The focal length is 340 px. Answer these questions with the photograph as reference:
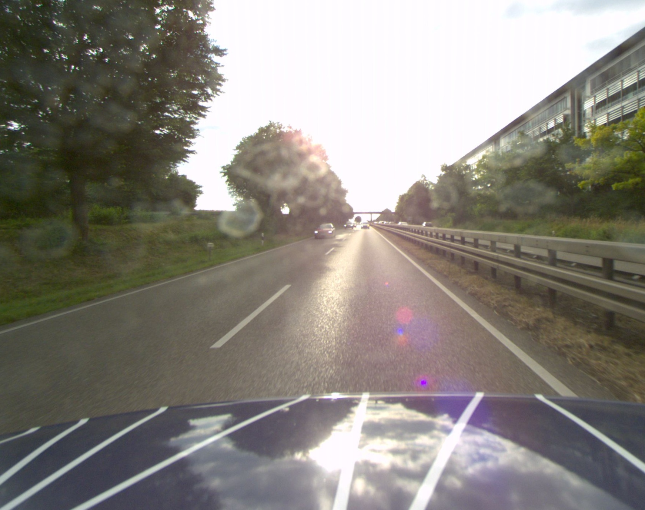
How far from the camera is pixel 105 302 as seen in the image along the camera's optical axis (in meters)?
8.47

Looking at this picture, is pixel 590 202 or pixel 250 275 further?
pixel 590 202

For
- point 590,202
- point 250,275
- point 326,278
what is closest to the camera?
point 326,278

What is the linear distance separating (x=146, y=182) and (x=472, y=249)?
12539mm

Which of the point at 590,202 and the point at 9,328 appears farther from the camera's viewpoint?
the point at 590,202

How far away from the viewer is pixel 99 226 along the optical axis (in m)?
17.2

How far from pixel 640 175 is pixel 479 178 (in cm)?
3565

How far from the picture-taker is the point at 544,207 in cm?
3943

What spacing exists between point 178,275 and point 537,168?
37530mm

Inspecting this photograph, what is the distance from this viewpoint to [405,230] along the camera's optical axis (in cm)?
2616

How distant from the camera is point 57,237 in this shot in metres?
13.3

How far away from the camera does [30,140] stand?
444 inches

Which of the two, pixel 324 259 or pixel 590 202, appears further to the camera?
pixel 590 202

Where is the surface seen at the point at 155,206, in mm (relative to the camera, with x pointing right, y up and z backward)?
(-13094, 4027, -28888)

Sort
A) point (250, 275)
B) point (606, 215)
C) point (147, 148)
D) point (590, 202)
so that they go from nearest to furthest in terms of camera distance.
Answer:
point (250, 275) → point (147, 148) → point (606, 215) → point (590, 202)

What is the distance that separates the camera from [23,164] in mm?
11445

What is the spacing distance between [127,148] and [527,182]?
3810 centimetres

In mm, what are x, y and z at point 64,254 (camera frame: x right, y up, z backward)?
(-8718, 85, -12995)

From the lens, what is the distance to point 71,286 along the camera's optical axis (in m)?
11.2

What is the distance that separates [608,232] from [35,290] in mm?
28149

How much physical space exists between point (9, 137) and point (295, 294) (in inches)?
393

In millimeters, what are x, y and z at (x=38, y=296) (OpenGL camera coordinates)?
(-7406, -1020, -10219)

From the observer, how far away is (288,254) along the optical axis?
703 inches
